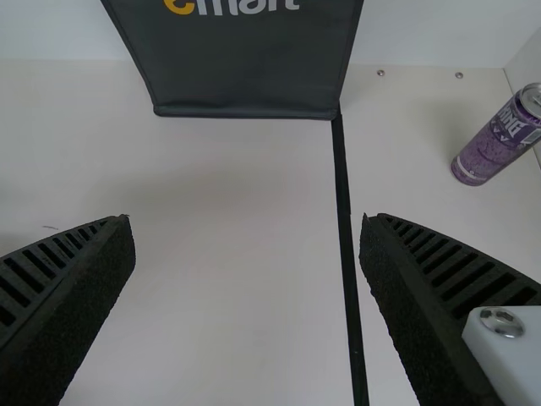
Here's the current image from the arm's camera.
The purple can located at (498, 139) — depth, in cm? approximately 41 cm
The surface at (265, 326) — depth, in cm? approximately 41 cm
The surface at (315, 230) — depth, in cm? approximately 46 cm
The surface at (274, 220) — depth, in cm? approximately 47 cm
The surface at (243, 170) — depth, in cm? approximately 50 cm
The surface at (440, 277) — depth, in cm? approximately 8 cm
